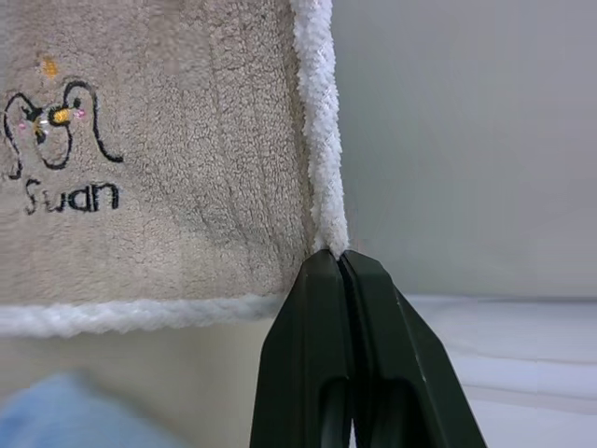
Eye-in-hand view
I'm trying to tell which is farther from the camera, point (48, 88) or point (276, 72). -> Point (48, 88)
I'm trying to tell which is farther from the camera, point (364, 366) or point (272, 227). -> Point (272, 227)
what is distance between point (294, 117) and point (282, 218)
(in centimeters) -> 2.7 centimeters
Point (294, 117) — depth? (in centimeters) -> 9.7 centimeters
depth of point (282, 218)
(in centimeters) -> 10.1 centimeters
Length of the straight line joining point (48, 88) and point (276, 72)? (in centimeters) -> 8.1 centimeters
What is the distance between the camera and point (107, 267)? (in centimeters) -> 11.6 centimeters
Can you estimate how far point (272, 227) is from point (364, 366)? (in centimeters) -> 4.9 centimeters
